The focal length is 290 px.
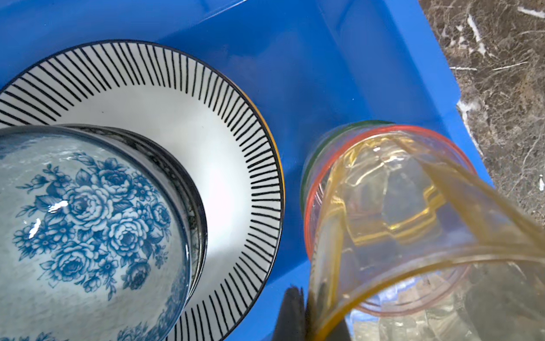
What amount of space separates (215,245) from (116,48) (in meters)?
0.143

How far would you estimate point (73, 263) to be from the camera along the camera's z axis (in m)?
0.193

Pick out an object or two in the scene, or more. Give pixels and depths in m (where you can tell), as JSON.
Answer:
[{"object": "amber tumbler", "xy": [459, 262]}, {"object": "striped-rim plate", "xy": [220, 131], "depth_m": 0.220}, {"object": "blue floral bowl", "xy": [45, 222], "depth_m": 0.185}]

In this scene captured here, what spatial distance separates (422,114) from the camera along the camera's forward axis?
0.177 metres

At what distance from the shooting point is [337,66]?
25.1 centimetres

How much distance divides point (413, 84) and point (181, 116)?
16.4cm

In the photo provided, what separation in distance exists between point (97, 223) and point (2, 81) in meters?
0.118

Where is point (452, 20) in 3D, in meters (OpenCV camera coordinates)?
(0.176, -0.137, 0.253)

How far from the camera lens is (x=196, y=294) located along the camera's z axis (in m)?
0.229

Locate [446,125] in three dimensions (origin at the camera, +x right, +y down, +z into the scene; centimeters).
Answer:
(10.5, -2.5, 16.2)

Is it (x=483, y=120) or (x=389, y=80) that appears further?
(x=483, y=120)

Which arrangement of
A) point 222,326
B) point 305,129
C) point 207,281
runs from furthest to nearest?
point 305,129
point 207,281
point 222,326

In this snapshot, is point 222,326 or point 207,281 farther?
point 207,281

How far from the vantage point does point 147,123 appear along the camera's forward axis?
226 millimetres

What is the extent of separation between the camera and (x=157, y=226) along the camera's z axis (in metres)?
0.189

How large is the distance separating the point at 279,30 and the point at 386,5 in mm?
113

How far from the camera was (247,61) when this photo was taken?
25.2cm

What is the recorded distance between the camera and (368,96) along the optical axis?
24.3 cm
